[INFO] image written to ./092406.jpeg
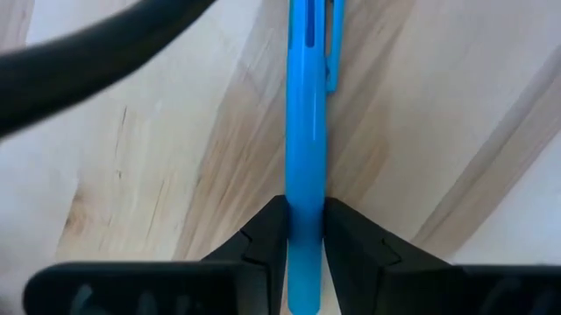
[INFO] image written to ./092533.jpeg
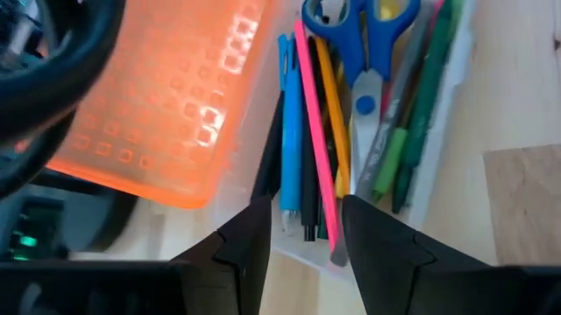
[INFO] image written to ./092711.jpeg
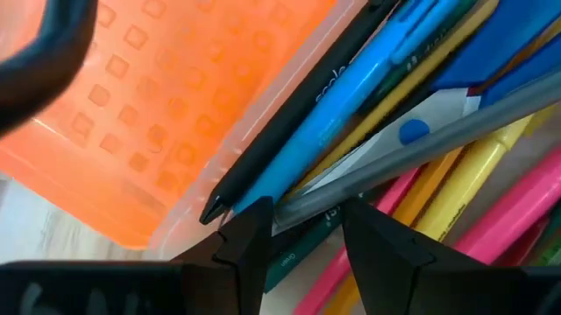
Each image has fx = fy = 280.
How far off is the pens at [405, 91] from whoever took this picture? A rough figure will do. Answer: Estimated at 10 centimetres.
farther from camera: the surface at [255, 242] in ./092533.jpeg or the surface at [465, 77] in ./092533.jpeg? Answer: The surface at [465, 77] in ./092533.jpeg, it's more distant.
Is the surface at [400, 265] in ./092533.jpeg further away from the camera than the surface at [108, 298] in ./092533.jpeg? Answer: yes
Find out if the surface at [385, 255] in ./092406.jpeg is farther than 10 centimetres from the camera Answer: no
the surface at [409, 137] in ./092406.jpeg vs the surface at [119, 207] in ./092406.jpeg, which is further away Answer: Farther: the surface at [119, 207] in ./092406.jpeg
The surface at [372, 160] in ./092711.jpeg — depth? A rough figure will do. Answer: Somewhere near 10 centimetres.
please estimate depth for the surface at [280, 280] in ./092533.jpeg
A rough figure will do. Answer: The surface at [280, 280] in ./092533.jpeg sits about 18 centimetres away.
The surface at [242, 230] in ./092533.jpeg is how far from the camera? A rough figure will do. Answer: Estimated at 8 centimetres.
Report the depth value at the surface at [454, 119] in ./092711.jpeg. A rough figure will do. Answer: Roughly 10 centimetres from the viewpoint.
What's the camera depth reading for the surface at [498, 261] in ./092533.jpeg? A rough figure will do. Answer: Looks like 12 centimetres.
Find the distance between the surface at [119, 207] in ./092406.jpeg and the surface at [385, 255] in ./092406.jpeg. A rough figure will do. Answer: Looks like 10 centimetres.
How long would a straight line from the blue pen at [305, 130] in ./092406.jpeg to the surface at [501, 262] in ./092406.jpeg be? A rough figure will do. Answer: Around 7 centimetres, point to point.
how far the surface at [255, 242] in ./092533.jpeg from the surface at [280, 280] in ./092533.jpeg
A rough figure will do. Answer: It's about 12 centimetres.
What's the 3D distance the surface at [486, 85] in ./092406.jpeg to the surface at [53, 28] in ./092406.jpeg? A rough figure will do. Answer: About 15 centimetres, straight-line.
